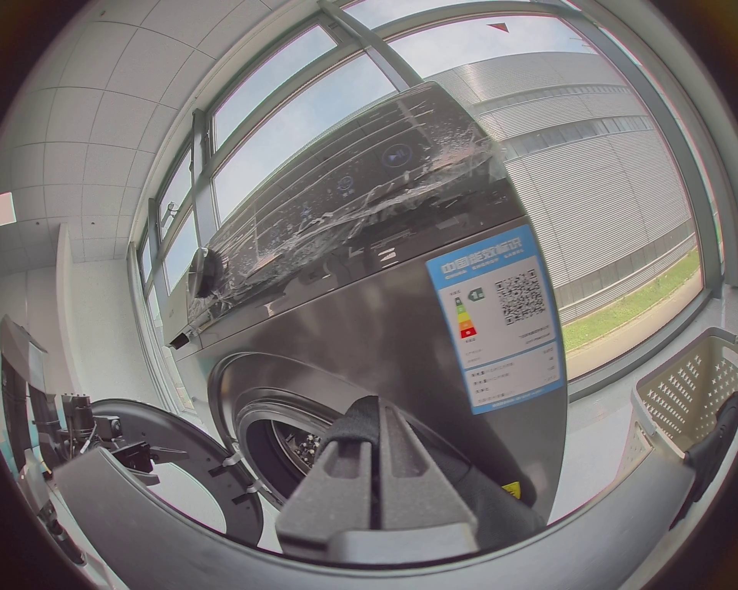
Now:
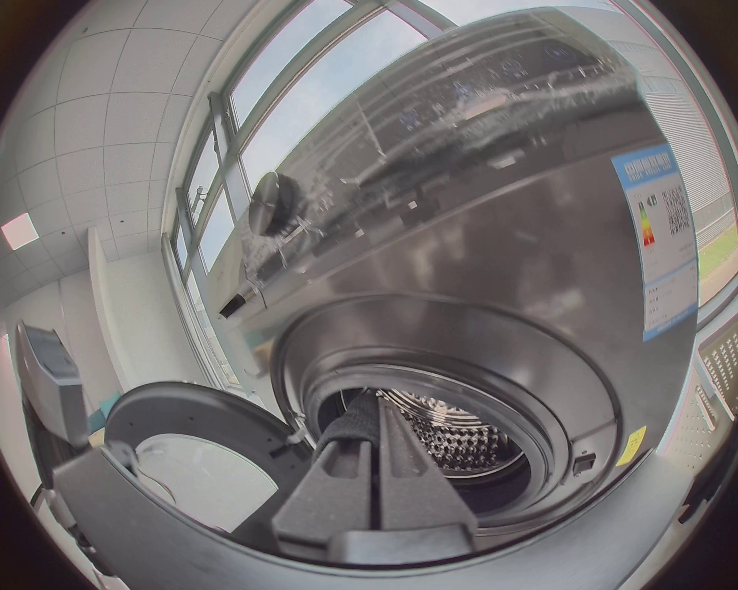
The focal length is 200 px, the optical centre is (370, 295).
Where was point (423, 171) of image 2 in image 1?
[281, 276]
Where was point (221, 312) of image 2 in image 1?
[171, 344]
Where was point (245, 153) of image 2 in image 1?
[217, 177]
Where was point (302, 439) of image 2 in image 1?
[238, 462]
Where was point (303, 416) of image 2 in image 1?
[238, 441]
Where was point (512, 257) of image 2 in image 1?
[339, 342]
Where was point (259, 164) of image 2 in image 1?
[229, 190]
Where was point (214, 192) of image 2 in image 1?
[184, 210]
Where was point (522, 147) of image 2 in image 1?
[340, 261]
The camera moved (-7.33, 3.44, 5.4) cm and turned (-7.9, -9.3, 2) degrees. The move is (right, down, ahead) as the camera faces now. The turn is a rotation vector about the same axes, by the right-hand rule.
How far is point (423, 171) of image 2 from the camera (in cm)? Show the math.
In image 1: (281, 276)
Lens distortion: too large to triangulate
Depth ≈ 9.6 cm
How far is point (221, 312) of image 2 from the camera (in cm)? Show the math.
In image 1: (171, 344)
Lens distortion: too large to triangulate
Depth ≈ 30.0 cm
